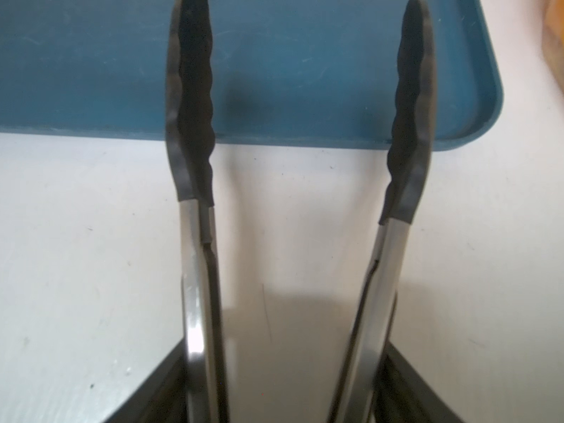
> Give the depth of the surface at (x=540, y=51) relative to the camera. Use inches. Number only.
6.0
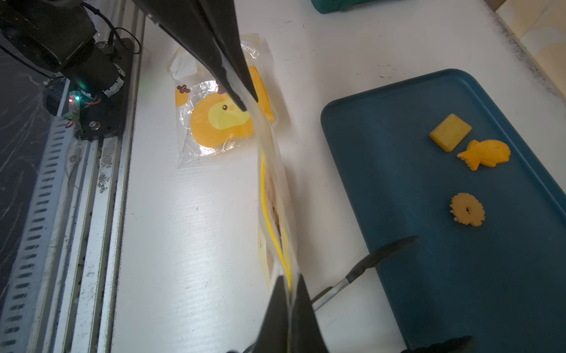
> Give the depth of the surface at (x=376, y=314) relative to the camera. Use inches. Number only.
9.6
